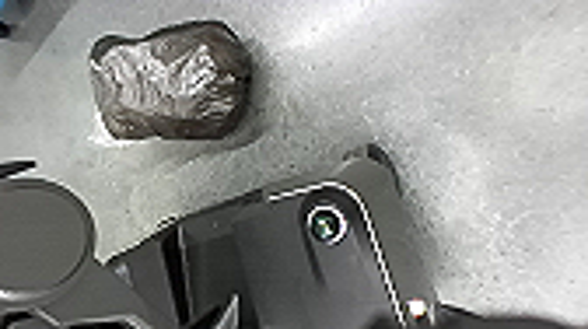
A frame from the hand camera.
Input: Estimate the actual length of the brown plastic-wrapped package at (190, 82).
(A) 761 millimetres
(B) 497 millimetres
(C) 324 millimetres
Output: C
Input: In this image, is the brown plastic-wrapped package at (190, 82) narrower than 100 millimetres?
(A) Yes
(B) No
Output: B
